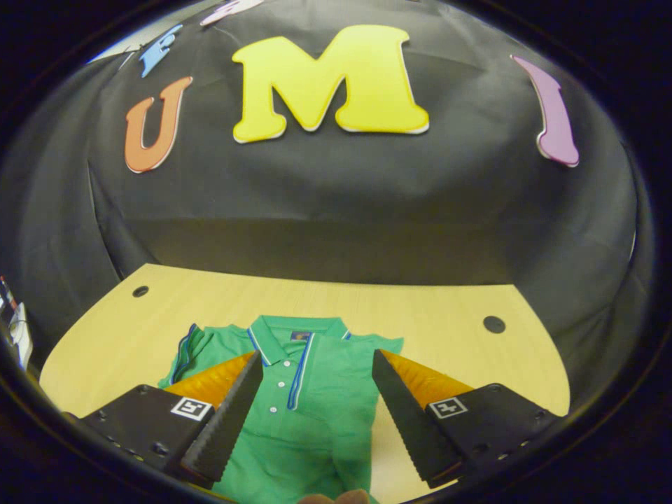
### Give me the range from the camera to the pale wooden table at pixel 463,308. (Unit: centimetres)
~40.9 cm

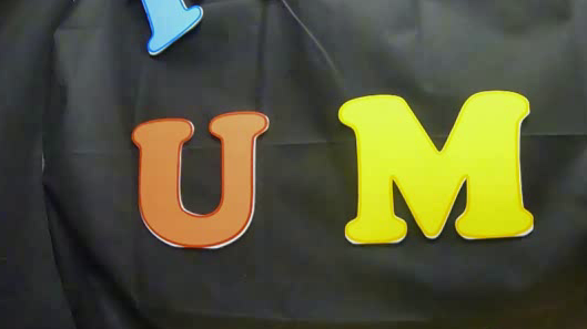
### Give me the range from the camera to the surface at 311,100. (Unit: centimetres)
~59.8 cm

